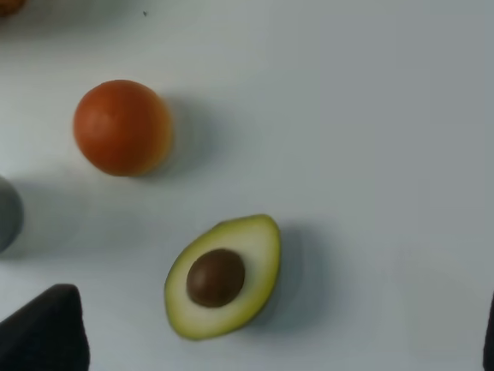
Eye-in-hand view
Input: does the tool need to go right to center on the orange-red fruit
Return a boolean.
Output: False
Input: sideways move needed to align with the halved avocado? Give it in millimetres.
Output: For the halved avocado: 25 mm to the left.
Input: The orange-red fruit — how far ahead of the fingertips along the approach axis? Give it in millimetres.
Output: 221 mm forward.
